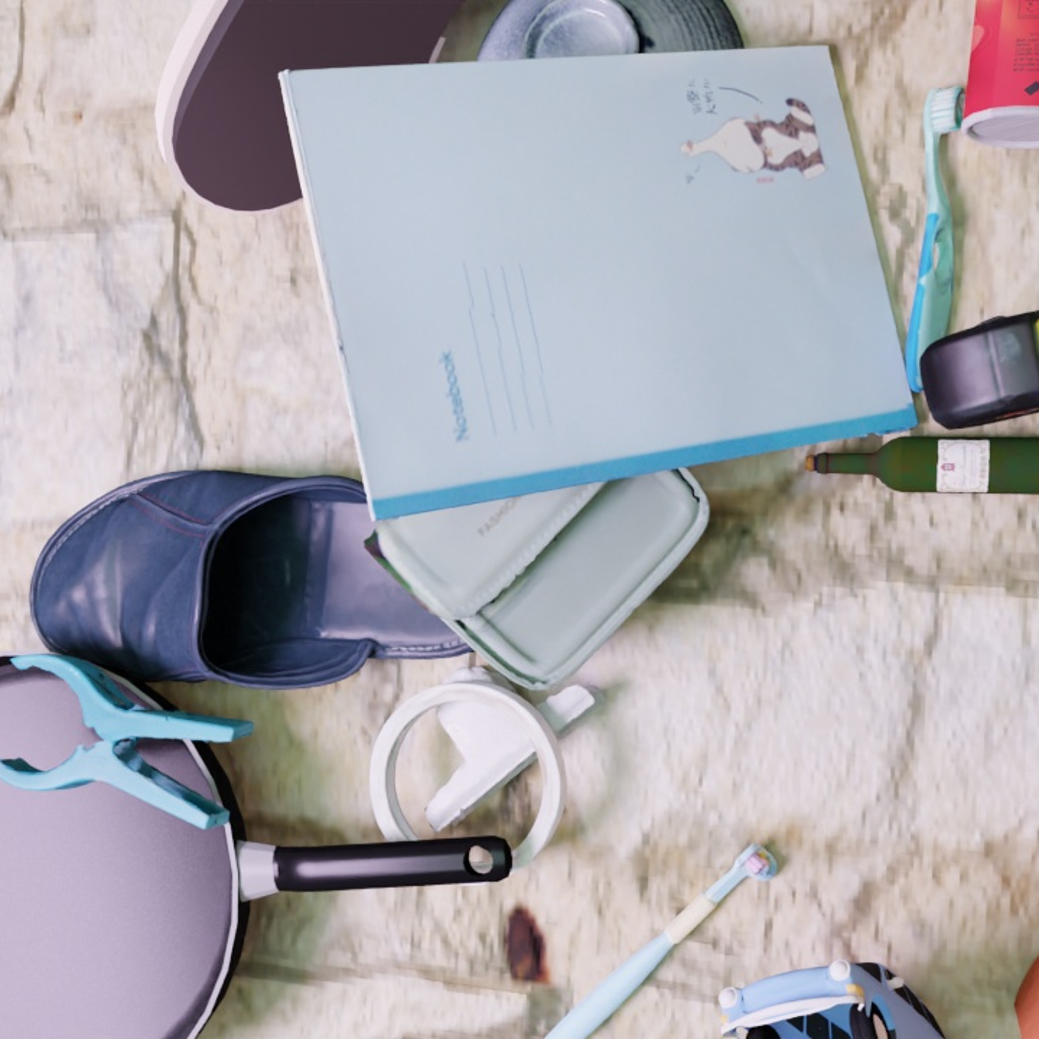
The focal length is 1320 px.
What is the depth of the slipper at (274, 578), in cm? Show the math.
Edges: (33, 623), (446, 625)
True span across the line of sight: about 19.8 cm
Span in the image = sqrt((446 - 33)^2 + (625 - 623)^2) = 413 px
Distance = focal length * true span / span in the image = 1320 * 19.8 / 413 = 63.3 cm
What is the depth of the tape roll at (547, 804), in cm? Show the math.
Edges: (369, 774), (565, 774)
True span across the line of sight: about 9.0 cm
Span in the image = 565 - 369 = 196 px
Distance = focal length * true span / span in the image = 1320 * 9.0 / 196 = 60.6 cm
